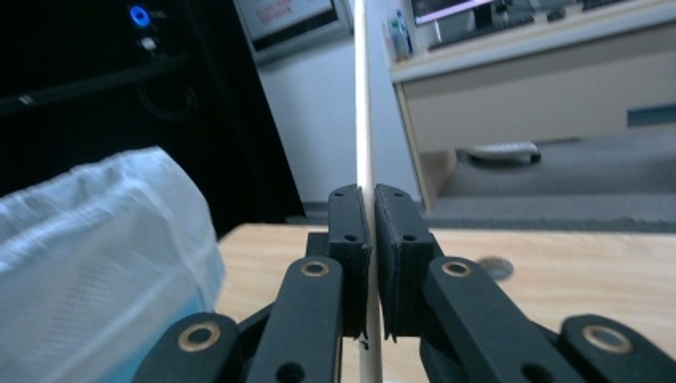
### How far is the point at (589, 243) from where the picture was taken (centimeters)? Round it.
That's 43 centimeters.

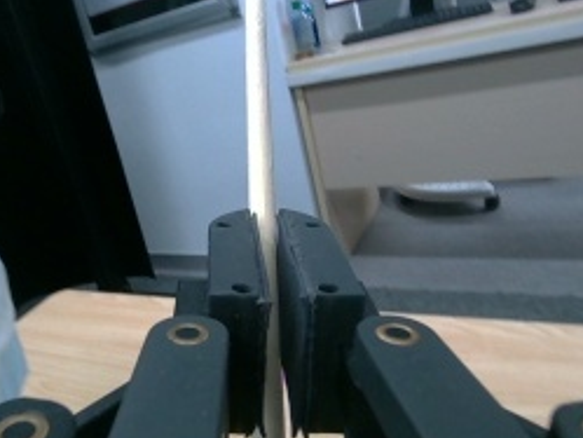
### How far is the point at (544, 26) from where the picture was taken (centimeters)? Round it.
That's 127 centimeters.

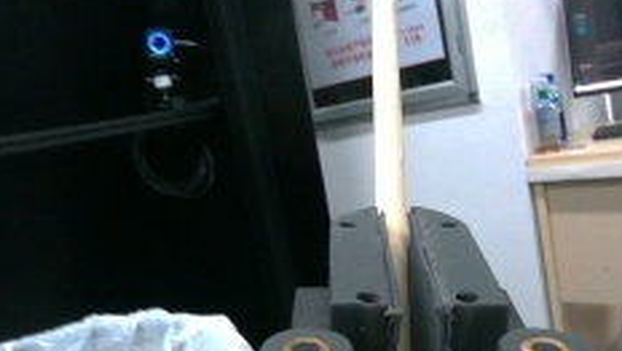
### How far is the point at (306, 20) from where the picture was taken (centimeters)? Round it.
That's 189 centimeters.

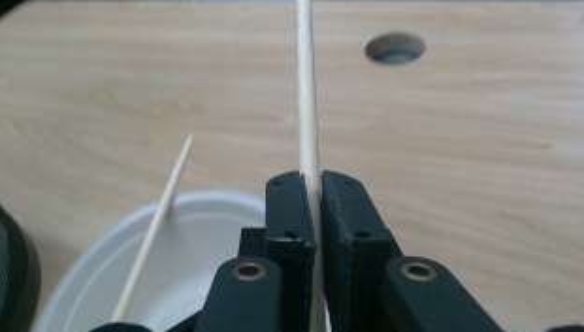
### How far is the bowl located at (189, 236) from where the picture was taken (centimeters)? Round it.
That's 22 centimeters.

